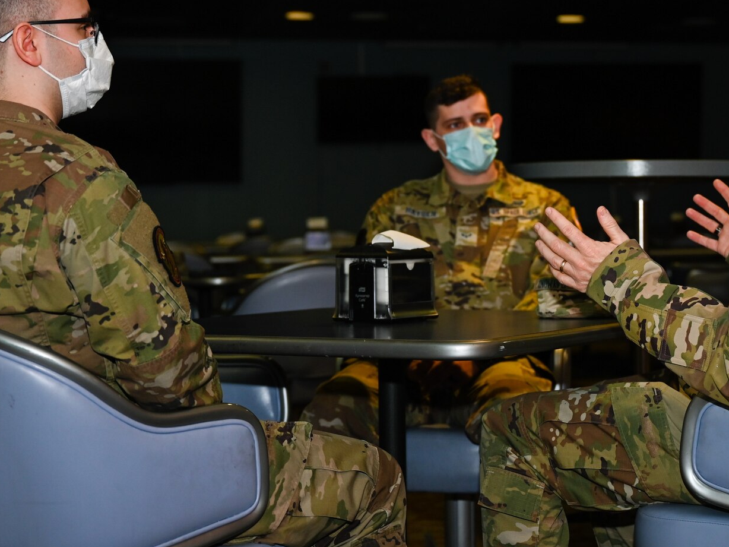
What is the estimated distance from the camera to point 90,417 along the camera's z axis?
134cm

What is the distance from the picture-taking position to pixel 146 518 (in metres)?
1.40

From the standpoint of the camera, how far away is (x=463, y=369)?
2.74 metres

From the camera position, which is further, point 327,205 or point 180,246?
point 327,205

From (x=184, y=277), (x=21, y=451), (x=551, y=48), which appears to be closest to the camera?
(x=21, y=451)

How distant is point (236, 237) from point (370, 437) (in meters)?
5.20

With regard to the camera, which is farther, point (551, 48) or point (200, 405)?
point (551, 48)

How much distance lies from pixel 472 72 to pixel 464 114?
338 inches

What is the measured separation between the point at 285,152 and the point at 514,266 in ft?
28.0

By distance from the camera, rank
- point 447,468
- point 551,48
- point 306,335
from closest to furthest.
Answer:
point 306,335, point 447,468, point 551,48

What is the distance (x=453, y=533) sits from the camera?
263 centimetres

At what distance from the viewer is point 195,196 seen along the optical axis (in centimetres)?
1128

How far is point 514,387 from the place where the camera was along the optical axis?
253cm

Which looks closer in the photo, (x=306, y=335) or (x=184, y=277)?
(x=306, y=335)

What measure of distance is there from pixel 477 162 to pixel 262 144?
8.41 m

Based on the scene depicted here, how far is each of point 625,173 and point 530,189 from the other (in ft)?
2.62

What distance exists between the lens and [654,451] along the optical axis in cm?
171

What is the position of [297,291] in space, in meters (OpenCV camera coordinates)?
(-0.18, 0.05, 2.85)

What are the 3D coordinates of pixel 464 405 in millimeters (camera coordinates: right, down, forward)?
(251, 331, 2626)

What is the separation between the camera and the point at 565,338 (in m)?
1.82

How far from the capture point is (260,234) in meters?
11.1

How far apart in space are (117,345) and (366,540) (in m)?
0.56

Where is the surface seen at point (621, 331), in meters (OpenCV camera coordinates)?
(0.48, 0.11, 1.93)
